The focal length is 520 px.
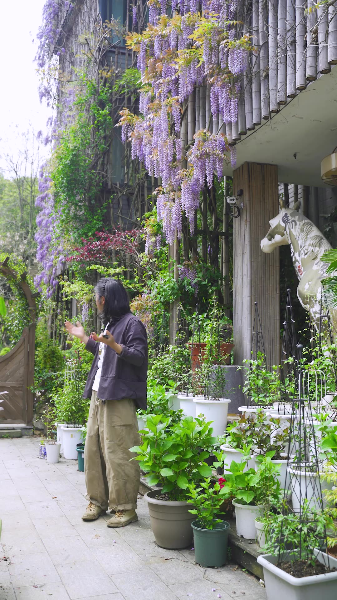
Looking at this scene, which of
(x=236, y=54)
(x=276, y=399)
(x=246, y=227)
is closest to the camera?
(x=276, y=399)

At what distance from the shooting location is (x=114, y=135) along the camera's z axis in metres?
10.7

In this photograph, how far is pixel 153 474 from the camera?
326 cm

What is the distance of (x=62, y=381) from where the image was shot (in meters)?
7.84

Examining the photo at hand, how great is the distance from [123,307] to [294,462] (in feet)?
5.65

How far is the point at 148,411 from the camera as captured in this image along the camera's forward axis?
4.64 m

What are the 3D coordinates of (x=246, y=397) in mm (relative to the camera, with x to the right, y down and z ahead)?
(756, 944, 5055)

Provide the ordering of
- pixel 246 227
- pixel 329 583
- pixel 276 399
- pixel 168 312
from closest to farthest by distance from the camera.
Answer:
pixel 329 583 → pixel 276 399 → pixel 246 227 → pixel 168 312

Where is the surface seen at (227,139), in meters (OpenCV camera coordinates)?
(0.55, -1.48, 4.80)

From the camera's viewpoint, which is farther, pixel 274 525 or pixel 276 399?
pixel 276 399

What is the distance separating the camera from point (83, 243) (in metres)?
10.0

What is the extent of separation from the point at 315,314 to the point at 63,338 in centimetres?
875

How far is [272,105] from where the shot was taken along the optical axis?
160 inches

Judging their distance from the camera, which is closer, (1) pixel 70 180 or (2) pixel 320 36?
(2) pixel 320 36

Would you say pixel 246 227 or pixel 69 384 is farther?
pixel 69 384

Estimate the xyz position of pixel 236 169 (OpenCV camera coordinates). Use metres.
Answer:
(0.73, -1.40, 5.58)

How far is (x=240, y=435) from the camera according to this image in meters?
3.24

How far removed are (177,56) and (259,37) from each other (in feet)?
5.32

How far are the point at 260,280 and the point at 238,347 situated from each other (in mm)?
714

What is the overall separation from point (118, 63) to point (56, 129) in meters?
2.62

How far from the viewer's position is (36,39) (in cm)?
1265

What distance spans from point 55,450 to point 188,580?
342cm

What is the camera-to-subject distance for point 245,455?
3012 mm
